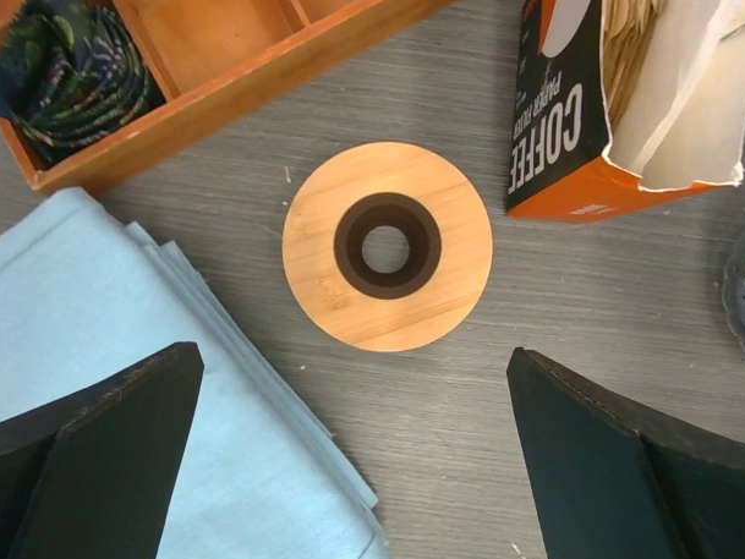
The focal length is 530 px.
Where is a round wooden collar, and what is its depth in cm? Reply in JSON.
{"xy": [387, 184], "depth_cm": 30.1}
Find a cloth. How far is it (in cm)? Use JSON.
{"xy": [69, 88], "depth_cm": 26.4}
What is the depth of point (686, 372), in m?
0.325
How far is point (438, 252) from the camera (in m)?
0.300
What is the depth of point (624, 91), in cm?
23.7
